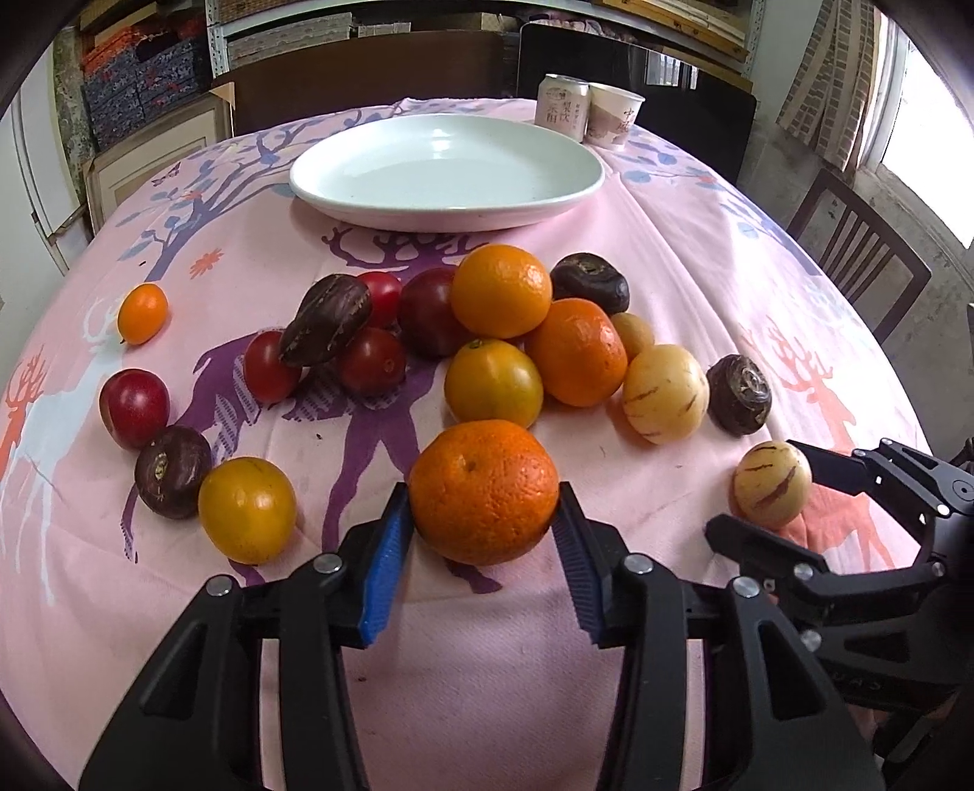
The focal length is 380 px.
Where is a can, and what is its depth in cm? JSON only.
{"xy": [563, 97], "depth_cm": 32.3}
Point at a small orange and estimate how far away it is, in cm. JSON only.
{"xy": [485, 482], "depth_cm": 10.0}
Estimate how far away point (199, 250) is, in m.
0.221
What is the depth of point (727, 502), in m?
0.137
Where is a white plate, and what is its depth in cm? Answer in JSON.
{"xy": [424, 174], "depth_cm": 28.3}
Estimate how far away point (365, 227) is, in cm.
23.1
